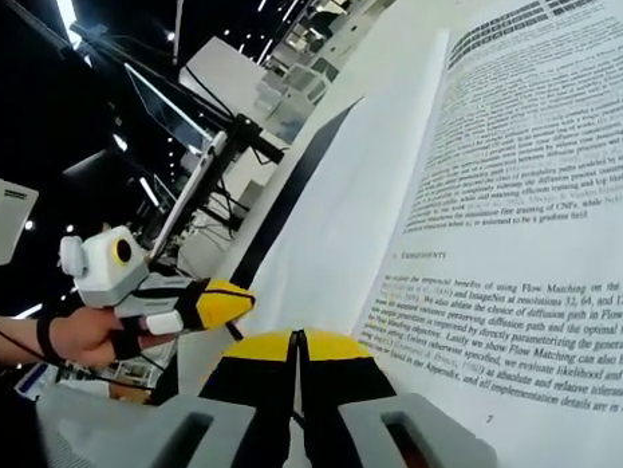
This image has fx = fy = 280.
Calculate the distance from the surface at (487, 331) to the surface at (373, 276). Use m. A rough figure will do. Roughly 0.07 meters
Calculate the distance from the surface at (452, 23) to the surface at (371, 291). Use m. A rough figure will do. Roughly 0.30 meters
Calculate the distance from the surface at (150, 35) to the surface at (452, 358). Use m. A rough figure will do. Roughly 4.27 meters
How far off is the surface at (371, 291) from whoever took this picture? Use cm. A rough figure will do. Roughly 12 centimeters
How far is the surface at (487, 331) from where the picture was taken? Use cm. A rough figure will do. Roughly 7 centimeters
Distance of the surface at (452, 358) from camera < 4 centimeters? No
